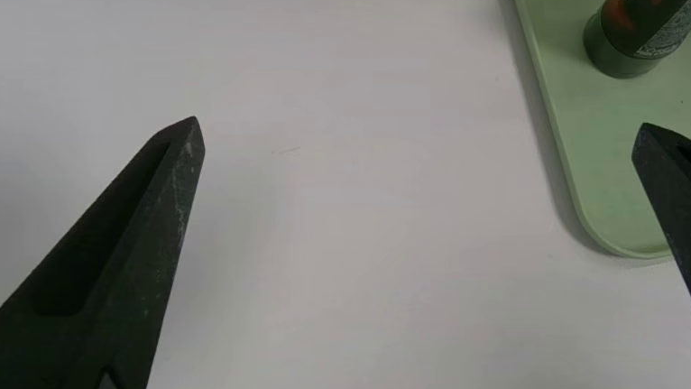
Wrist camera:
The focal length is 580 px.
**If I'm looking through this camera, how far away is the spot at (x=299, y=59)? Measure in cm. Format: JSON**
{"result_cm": 33.5}

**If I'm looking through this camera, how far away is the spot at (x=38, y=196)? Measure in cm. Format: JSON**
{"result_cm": 31.1}

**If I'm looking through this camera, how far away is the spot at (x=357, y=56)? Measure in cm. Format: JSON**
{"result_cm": 33.6}

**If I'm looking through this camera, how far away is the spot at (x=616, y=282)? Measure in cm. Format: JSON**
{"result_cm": 30.8}

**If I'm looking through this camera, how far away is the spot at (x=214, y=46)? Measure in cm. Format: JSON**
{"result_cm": 33.5}

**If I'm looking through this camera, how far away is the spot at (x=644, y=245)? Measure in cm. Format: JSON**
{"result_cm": 31.2}

